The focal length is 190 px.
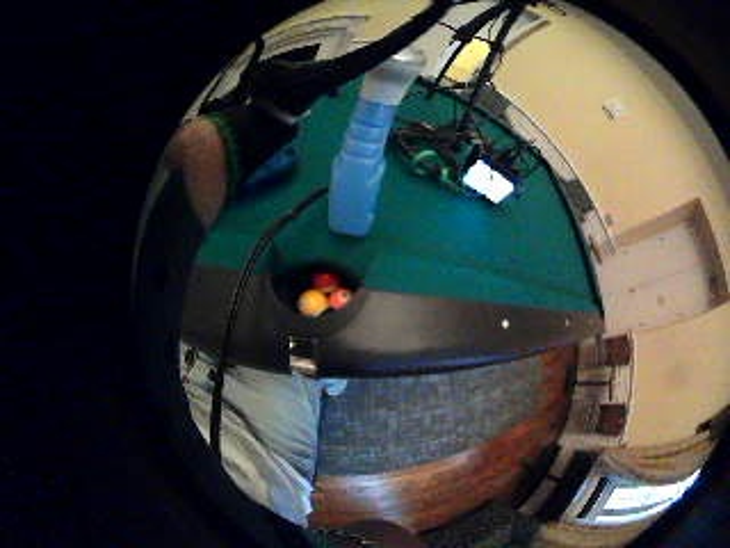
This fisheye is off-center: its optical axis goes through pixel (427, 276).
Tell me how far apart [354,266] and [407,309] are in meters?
0.095

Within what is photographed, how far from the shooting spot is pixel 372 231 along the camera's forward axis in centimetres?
27.7

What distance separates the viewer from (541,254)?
492 millimetres

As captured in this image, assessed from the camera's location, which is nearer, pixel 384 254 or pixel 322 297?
pixel 322 297

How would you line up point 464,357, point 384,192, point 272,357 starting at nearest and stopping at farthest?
point 272,357, point 464,357, point 384,192

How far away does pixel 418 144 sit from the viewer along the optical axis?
41.4 cm

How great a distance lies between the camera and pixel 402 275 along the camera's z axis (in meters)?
0.262

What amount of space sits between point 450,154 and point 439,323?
1.471 ft

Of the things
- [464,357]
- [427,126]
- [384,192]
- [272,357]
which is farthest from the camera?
[427,126]

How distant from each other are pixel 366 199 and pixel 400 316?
0.470ft

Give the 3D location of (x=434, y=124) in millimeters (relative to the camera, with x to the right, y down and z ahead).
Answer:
(23, -530, 509)

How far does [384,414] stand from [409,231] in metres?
1.213

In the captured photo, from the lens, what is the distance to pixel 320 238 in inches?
9.21

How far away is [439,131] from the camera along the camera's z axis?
0.447 metres

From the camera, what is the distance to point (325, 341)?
174mm

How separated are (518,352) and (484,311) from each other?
0.352 ft

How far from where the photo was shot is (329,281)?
8.30 inches

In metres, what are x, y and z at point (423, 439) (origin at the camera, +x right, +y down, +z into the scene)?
(-0.035, 1.161, 0.990)

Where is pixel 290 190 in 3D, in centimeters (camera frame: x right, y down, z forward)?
(-22.6, -14.1, 23.1)

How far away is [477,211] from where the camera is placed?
1.369 ft

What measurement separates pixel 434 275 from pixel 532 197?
636 mm

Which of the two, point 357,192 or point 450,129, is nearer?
point 357,192

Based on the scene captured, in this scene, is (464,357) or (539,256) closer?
(464,357)
